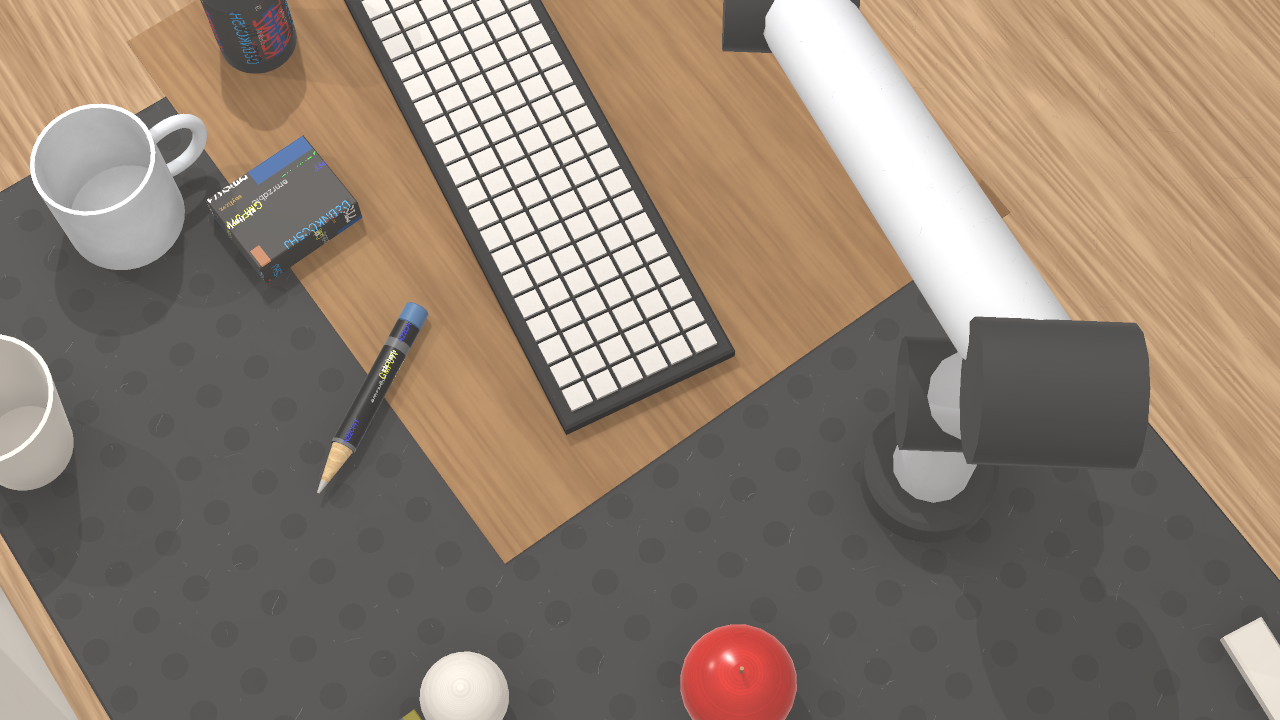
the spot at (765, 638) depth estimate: 1.21 m
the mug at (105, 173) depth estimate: 1.39 m
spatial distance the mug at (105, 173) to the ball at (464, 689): 0.48 m
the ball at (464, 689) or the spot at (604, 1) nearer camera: The ball at (464, 689)
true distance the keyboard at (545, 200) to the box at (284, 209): 0.18 m
